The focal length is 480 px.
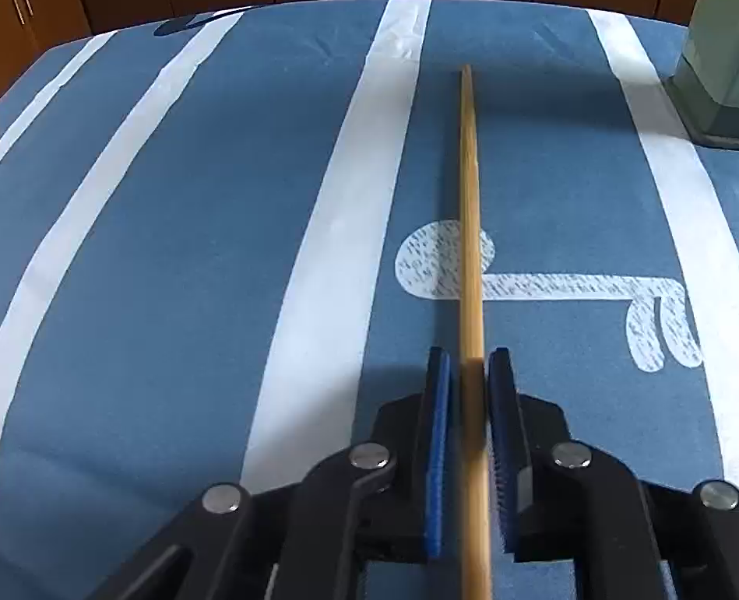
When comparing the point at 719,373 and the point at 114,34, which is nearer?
the point at 719,373

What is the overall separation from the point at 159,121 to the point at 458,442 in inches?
8.19

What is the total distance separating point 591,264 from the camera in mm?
143

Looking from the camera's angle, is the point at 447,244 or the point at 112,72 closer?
the point at 447,244

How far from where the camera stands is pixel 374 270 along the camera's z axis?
15.3cm

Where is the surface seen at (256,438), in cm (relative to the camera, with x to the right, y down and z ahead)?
(-3.2, 3.8, 12.7)

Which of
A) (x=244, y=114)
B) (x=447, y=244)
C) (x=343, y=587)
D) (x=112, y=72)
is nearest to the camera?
(x=343, y=587)

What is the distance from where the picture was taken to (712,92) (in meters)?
0.154

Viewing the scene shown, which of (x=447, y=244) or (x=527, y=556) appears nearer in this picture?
(x=527, y=556)

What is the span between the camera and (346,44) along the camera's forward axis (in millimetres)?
238

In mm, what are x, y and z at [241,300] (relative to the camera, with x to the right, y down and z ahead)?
(-42, 1, 152)

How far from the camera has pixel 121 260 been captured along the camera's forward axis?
0.555ft

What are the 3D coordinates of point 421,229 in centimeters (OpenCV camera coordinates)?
(1.7, -2.4, 16.0)

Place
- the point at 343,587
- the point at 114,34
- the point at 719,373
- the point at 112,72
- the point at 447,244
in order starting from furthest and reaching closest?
1. the point at 114,34
2. the point at 112,72
3. the point at 447,244
4. the point at 719,373
5. the point at 343,587

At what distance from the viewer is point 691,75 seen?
170 millimetres

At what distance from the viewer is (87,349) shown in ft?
0.489

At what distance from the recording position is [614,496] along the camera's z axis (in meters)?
0.064

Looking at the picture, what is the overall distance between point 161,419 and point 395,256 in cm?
9.1

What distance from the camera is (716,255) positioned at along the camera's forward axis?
0.451 feet

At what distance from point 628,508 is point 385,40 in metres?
0.250

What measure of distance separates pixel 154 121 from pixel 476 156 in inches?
6.57

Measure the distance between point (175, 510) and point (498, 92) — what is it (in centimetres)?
20.9

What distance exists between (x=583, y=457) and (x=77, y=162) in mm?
256
